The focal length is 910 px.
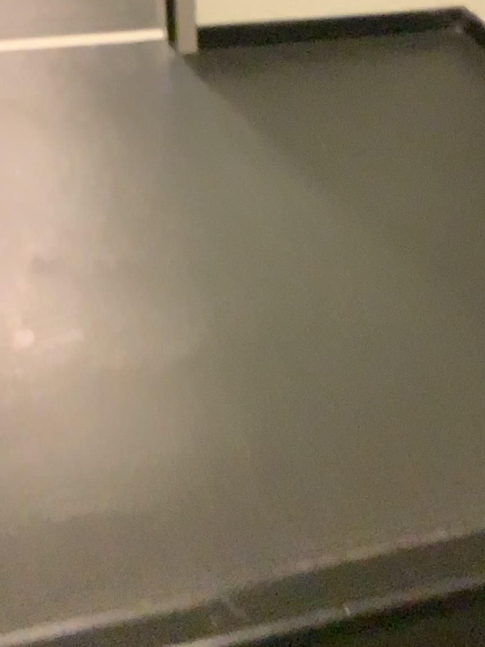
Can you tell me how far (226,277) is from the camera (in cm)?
121

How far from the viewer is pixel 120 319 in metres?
1.14

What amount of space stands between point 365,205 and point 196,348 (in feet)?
1.31

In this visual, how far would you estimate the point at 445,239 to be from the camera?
1.28 metres

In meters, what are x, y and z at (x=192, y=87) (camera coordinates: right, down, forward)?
(-0.09, -0.43, 1.65)

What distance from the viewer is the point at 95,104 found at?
160cm

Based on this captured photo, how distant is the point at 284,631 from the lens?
0.85 meters

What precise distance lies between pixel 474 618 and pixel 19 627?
0.43 meters

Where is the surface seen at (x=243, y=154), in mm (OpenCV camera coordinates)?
(0, -274, 1463)

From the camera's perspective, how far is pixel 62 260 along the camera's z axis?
1238 mm

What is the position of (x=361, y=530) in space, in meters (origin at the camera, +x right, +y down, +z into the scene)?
(0.12, 0.20, 0.90)

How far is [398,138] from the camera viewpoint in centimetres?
151

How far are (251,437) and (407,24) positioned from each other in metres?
1.17

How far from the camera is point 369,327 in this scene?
1130mm

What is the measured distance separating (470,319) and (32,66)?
1.02 m

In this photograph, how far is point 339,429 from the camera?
100 cm
